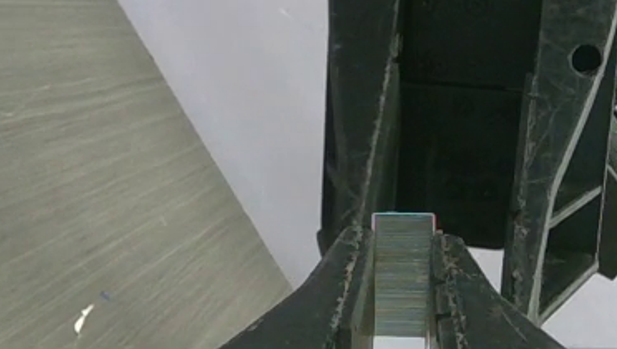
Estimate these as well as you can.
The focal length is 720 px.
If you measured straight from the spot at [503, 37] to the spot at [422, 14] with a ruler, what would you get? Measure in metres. That's roughly 0.024 metres.
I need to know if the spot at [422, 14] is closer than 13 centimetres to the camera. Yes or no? no
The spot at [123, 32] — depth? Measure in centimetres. It's 71.4 centimetres away.
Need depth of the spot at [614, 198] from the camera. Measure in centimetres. 28.2 centimetres, roughly.
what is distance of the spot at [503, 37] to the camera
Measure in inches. Somewhere near 7.9 inches.
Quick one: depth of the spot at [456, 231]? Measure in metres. It's 0.216 metres away.
